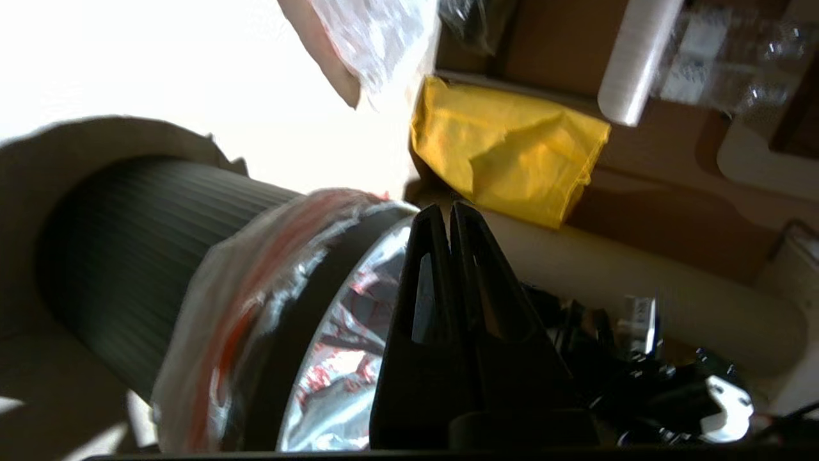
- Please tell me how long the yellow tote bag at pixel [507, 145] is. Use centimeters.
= 34.2
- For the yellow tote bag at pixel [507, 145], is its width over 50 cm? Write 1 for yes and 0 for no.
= 0
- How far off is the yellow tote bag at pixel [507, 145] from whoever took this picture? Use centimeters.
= 74.8
